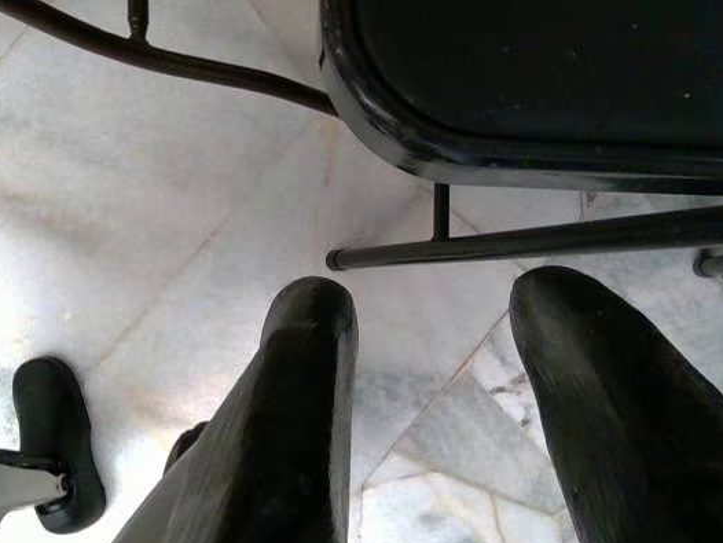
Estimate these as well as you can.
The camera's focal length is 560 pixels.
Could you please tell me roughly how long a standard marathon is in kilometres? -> About 42.2 kilometres
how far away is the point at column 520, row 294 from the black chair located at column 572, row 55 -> 178 millimeters
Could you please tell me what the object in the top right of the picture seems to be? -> A black chair
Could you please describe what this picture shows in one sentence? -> The picture looks down past two dark gripper fingers at a pale, veined stone-like floor, with black furniture and metal tubing above.
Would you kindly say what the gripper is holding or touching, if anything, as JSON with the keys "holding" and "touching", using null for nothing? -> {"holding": null, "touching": null}
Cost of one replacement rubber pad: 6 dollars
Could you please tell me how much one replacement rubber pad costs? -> One replacement rubber pad costs 6 dollars.
